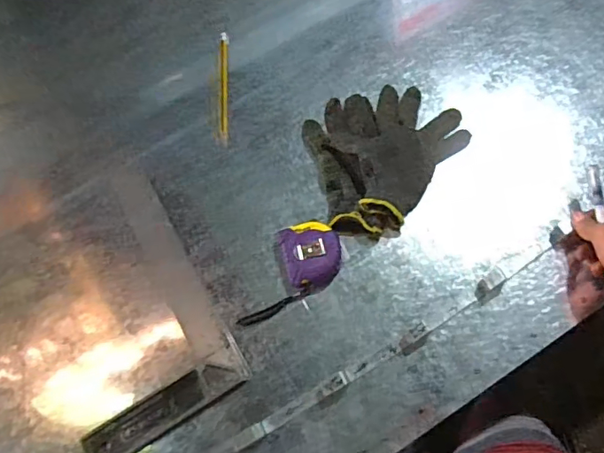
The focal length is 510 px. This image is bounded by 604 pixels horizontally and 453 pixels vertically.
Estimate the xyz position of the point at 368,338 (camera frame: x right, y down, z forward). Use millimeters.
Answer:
(81, 129, 598)

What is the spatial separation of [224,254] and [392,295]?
0.21 m

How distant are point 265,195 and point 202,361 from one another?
21.1 centimetres

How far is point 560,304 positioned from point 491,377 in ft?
0.38

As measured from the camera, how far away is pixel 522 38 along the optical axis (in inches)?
25.94

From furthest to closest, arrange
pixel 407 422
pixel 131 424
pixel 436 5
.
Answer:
pixel 436 5 > pixel 131 424 > pixel 407 422

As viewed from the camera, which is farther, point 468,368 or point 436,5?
point 436,5

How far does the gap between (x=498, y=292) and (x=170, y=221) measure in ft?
1.35

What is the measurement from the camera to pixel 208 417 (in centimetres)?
61.0

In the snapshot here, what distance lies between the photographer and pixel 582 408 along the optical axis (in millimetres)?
1201

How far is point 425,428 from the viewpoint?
22.09 inches

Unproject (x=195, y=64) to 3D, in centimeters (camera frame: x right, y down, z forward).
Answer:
(-14.3, -23.0, 74.8)

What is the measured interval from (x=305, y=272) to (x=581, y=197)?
1.150 feet

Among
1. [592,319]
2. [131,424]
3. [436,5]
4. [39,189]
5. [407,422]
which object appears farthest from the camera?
[39,189]

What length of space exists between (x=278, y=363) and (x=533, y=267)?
0.32 meters

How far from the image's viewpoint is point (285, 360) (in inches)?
24.05

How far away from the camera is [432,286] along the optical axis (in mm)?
596

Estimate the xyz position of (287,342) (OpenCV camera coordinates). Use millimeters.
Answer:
(-11, 134, 617)

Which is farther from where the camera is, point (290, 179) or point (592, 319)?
point (592, 319)

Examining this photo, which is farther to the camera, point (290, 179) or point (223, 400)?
point (290, 179)

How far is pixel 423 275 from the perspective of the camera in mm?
603

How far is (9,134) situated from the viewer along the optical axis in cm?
176.7

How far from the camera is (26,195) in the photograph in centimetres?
183.9
